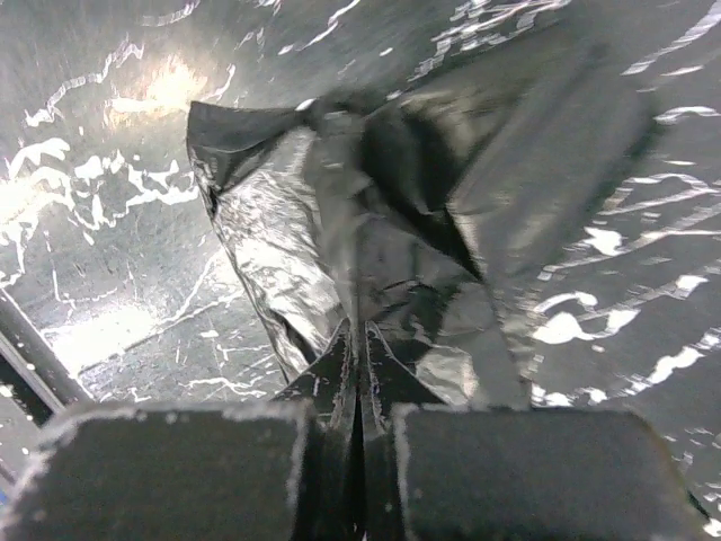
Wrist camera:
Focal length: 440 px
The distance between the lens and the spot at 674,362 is 221 mm.
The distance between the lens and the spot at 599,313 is 215 mm.
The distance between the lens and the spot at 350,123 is 188 mm.
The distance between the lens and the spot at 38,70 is 198 mm.
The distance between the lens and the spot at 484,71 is 184 mm.
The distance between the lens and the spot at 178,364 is 245 mm.
